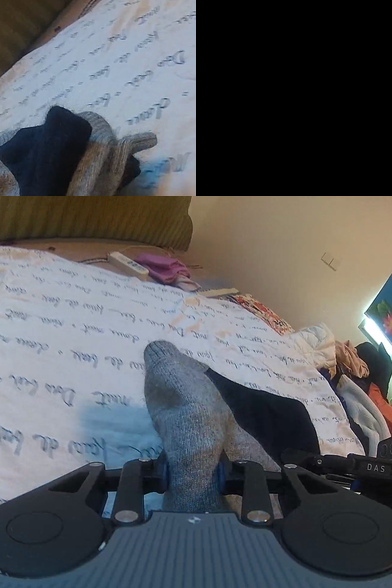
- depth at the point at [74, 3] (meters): 1.10
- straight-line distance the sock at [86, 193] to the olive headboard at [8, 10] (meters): 1.12
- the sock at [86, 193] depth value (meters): 0.10
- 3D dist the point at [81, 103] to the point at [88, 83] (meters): 0.04
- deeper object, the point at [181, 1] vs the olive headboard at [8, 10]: olive headboard at [8, 10]
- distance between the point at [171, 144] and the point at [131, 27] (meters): 0.24
